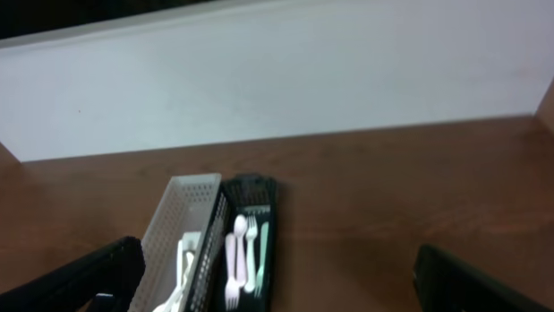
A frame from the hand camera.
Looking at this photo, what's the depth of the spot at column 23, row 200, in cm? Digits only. 84.6
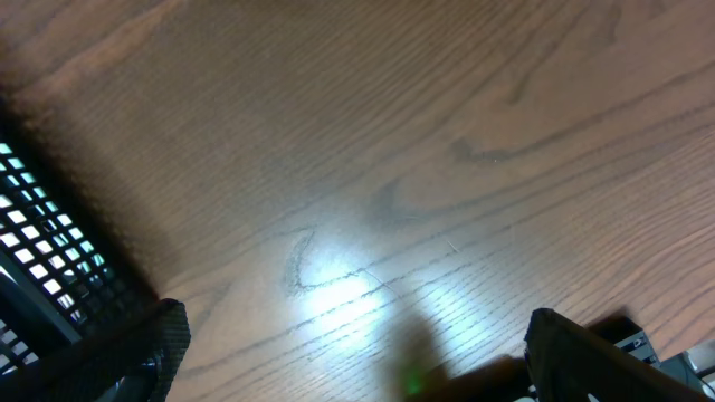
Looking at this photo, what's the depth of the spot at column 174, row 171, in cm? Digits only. 27.8
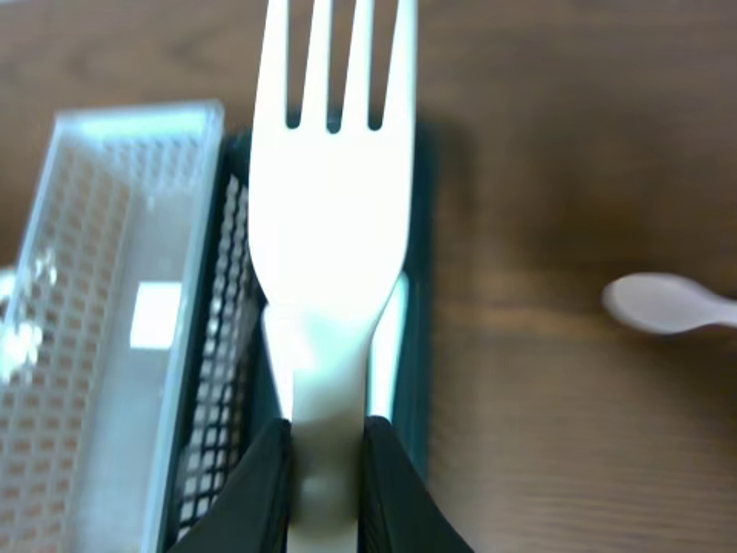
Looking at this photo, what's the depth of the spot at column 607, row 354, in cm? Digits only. 30.8
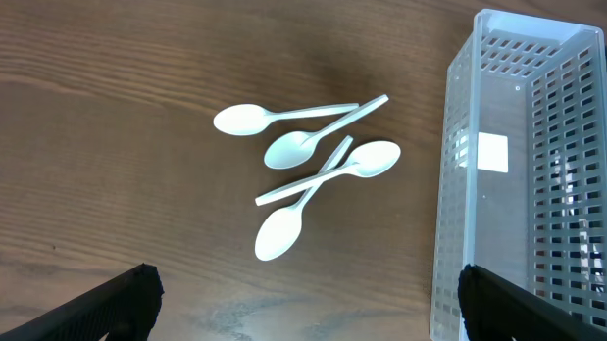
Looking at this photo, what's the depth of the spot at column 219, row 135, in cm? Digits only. 36.6
